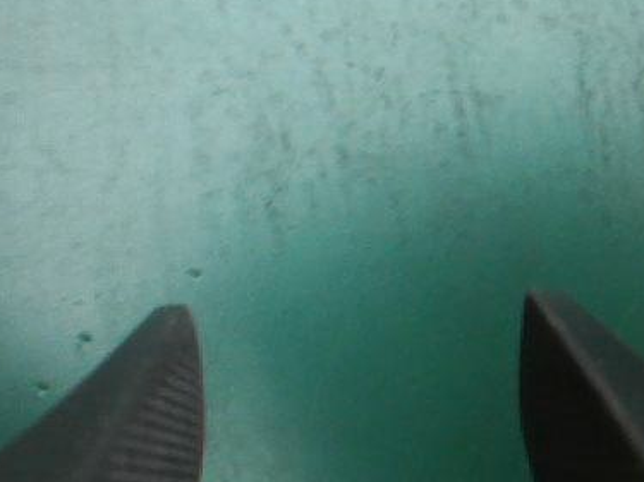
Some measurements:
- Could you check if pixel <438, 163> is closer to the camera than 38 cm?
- Yes.
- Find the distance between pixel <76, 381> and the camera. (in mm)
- 214 mm.
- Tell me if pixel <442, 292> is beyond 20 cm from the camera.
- Yes.
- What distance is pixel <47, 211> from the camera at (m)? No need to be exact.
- 0.22 m.
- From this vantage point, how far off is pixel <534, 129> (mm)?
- 276 mm.
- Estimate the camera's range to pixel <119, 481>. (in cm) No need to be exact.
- 9 cm.
